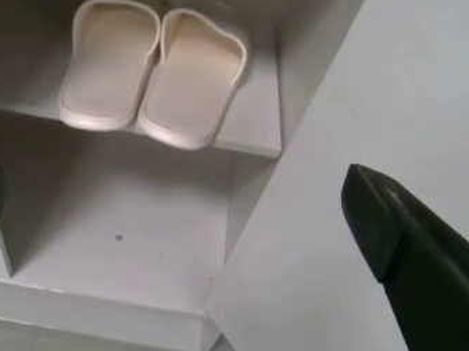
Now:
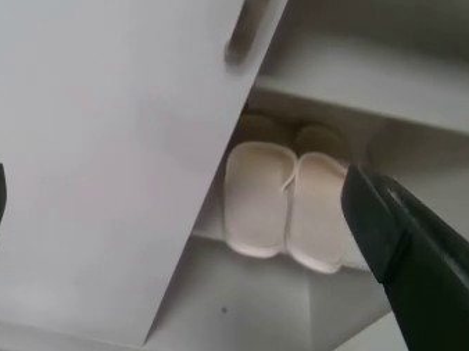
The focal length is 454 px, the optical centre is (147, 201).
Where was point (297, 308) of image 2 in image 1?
[210, 235]
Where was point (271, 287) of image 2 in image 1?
[180, 212]
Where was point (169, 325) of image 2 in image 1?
[46, 253]
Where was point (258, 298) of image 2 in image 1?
[163, 224]
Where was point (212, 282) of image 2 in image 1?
[110, 206]
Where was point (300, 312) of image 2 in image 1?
[213, 239]
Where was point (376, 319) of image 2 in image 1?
[268, 219]
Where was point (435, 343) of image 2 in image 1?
on the gripper
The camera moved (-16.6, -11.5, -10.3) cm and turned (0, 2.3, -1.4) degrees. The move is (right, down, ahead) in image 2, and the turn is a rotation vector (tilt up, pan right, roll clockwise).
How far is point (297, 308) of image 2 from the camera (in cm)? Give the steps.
Same point in image 1: (210, 235)
Lens distortion: small
Corrected for the turn = (210, 235) rotated by (0, -2.3, 1.4) degrees = (191, 236)
Parallax in x = 191 − 297 = -106 px
Pixels from centre = 191 − 147 = 44 px
Depth = (focal length × move right − pixels from centre × move ahead) / parallax = (454 × (-16.6) − 44 × (-10.3)) / (-106) = (-7536.4 − (-453.2)) / (-106) = -7083.2 / (-106) = 66.8 cm
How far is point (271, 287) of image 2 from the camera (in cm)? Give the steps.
Same point in image 1: (180, 212)
Lens distortion: small
Corrected for the turn = (180, 212) rotated by (0, -2.3, 1.4) degrees = (161, 213)
Parallax in x = 161 − 271 = -110 px
Pixels from centre = 161 − 147 = 14 px
Depth = (focal length × move right − pixels from centre × move ahead) / parallax = (454 × (-16.6) − 14 × (-10.3)) / (-110) = (-7536.4 − (-144.2)) / (-110) = -7392.2 / (-110) = 67.2 cm
